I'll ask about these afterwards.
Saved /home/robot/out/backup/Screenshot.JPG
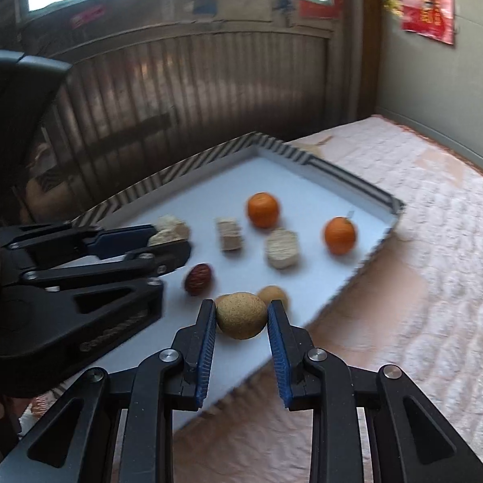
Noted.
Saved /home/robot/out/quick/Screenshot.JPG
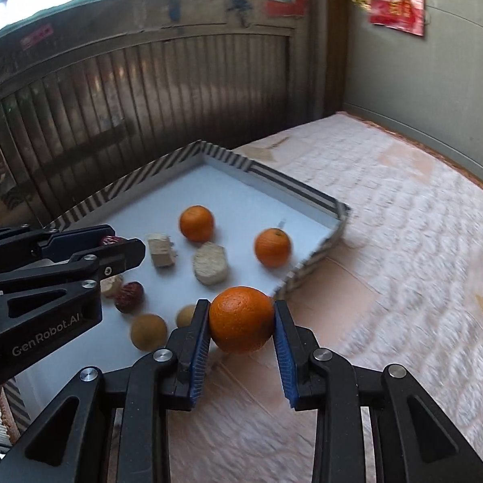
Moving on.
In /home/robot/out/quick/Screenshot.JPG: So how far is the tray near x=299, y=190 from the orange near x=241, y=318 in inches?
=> 6.9 inches
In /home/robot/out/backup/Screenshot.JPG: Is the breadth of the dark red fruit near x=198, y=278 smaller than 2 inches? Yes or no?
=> Yes
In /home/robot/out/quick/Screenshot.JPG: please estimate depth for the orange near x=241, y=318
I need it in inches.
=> I'd estimate 4.0 inches.
